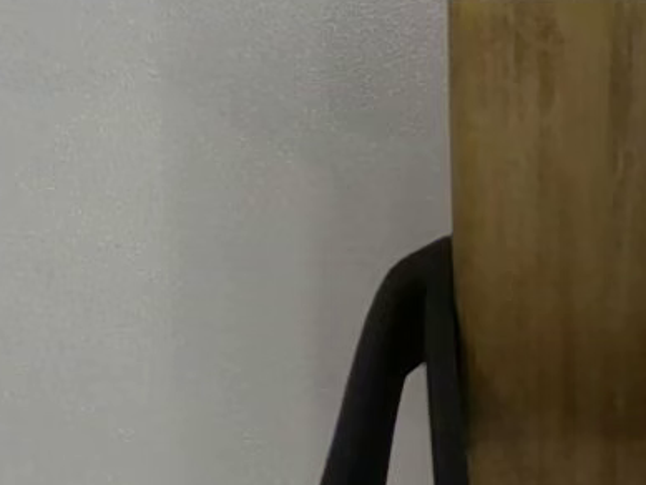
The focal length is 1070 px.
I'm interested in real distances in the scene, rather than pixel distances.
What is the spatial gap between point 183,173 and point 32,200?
0.02 metres

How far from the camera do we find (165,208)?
0.473 feet

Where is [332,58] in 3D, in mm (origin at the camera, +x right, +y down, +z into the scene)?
(2, -22, 133)

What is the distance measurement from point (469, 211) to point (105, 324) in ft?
0.21

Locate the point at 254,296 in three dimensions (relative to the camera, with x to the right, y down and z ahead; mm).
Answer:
(-8, 7, 145)

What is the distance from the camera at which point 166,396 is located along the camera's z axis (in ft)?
0.50

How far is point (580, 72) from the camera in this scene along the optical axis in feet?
0.32

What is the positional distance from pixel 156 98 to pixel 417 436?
0.180 feet

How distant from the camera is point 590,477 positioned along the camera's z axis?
109 mm

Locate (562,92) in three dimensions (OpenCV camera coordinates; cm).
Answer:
(2.2, -1.4, 9.8)

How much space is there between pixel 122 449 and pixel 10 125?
0.151ft

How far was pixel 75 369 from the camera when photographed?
15.4cm

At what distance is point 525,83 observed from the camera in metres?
0.10

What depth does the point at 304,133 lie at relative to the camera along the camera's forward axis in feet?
0.45

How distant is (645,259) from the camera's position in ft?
0.33

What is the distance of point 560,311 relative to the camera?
104mm
